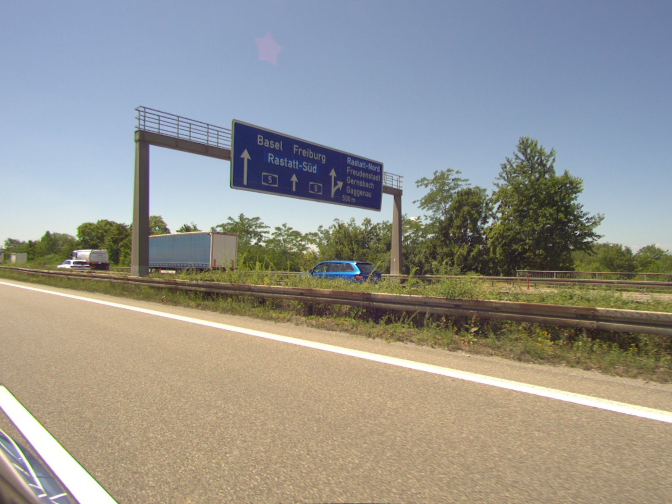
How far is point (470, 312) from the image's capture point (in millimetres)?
7059

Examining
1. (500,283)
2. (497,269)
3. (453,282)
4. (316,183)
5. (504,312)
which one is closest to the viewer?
(504,312)

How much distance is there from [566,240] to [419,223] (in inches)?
489

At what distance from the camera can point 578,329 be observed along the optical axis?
6279 millimetres

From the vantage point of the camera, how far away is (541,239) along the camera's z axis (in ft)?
88.7

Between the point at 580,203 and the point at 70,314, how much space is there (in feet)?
90.3

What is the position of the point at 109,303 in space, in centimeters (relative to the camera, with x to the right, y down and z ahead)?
(-734, 161, 1402)

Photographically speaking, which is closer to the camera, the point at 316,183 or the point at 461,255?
the point at 316,183

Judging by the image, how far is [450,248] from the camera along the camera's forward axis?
32314 mm

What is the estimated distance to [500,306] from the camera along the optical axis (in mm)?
6644

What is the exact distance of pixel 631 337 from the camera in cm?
565

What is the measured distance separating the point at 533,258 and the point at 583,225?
4.23 metres

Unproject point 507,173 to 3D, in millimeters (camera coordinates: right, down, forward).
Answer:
(12155, -5391, 29069)

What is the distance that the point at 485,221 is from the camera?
111 feet

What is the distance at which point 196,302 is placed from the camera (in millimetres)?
12628

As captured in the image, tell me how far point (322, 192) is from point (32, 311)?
17.3m

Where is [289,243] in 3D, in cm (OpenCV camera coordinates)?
(-527, -92, 4865)

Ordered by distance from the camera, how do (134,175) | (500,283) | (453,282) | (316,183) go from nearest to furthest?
(453,282) < (134,175) < (316,183) < (500,283)

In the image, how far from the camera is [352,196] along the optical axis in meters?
28.5

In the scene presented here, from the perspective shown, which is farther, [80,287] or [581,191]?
[581,191]

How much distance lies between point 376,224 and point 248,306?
2592cm

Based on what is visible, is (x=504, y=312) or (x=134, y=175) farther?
(x=134, y=175)

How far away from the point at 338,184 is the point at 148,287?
14815 mm
